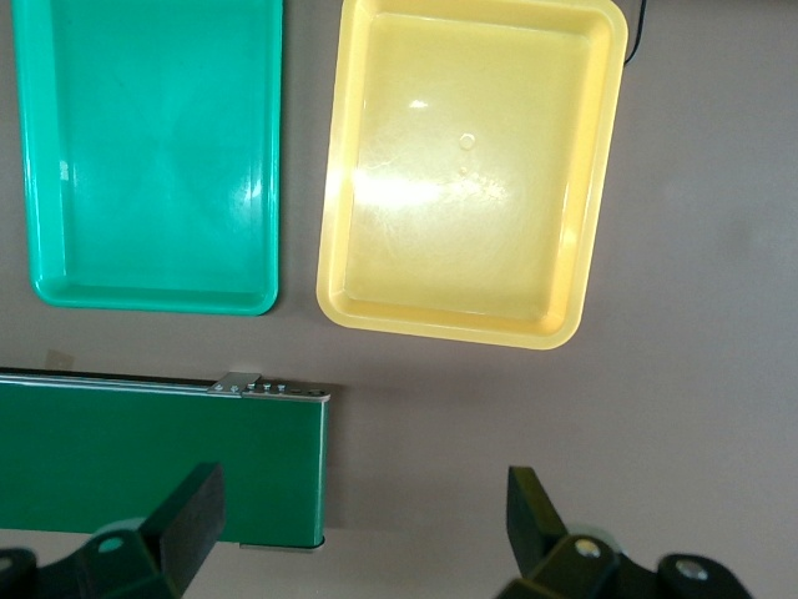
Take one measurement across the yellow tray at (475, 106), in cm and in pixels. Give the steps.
True size ≈ 26.2 cm
Edge pixels: (329, 151), (602, 177)
Size in the image = √((602 − 329)² + (177 − 151)²) = 274 px
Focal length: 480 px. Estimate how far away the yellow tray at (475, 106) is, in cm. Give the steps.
Distance = focal length × true size / size in the image = 480 × 26.2 / 274 = 45.9 cm
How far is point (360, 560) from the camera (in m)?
0.551
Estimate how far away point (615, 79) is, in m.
0.443
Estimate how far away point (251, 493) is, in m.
0.466
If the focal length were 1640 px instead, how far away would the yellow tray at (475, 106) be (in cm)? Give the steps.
Distance = focal length × true size / size in the image = 1640 × 26.2 / 274 = 156.8 cm
